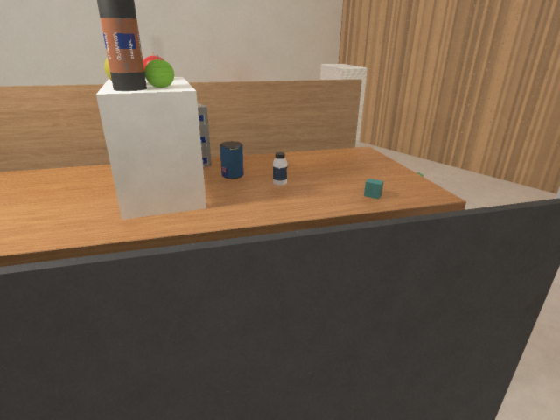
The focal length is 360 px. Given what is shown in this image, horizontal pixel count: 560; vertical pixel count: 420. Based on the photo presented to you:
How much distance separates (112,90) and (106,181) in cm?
40.2

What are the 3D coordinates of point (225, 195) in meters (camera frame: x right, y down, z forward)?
(-0.162, -0.043, 1.061)

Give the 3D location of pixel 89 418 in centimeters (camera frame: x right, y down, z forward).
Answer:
(-33.8, 37.1, 63.6)

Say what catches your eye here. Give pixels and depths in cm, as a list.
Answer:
- can (232, 159): 115.2 cm
- block (374, 188): 104.1 cm
- bottle (280, 169): 111.7 cm

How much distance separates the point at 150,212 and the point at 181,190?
98 millimetres

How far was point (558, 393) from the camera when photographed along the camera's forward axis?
4.627 feet

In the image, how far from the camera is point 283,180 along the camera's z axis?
3.734 ft

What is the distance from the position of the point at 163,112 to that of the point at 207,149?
42.6 centimetres

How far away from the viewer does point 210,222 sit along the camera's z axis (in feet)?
2.973

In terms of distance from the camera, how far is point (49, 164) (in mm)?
1399

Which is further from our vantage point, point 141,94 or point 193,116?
point 193,116

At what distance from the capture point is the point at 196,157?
0.914 m

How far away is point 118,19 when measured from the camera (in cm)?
76.9

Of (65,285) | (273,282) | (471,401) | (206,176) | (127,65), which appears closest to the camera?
(65,285)

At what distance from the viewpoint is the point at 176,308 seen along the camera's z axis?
1.915 feet

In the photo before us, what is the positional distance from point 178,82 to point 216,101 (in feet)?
1.565

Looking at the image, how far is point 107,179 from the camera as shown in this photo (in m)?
1.168

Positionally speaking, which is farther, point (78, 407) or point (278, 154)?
point (278, 154)
